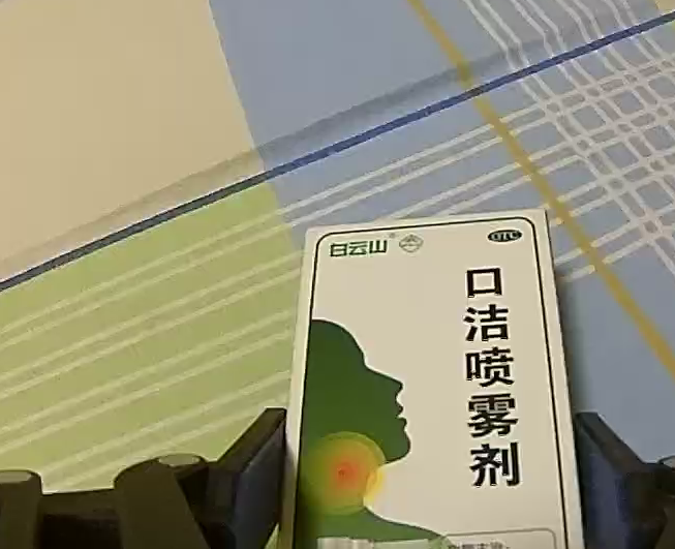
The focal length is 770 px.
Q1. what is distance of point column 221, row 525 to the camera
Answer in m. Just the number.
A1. 0.108

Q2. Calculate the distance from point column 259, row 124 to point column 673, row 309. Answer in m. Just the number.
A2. 0.138

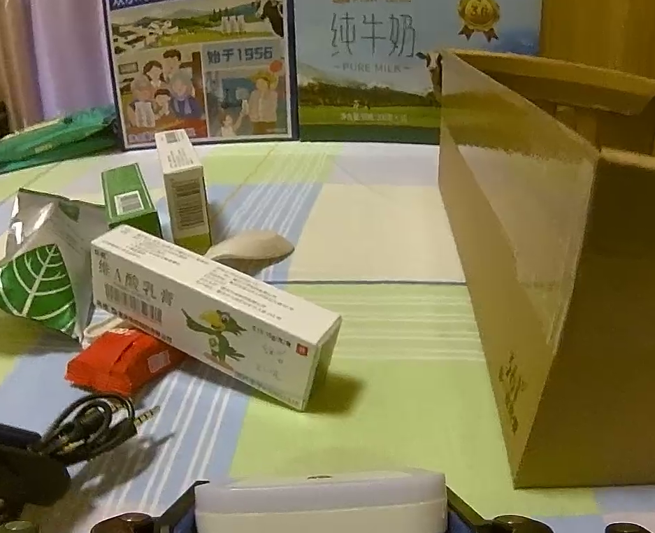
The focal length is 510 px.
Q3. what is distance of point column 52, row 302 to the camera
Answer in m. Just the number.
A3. 0.280

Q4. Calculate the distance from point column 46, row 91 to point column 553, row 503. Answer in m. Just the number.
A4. 1.760

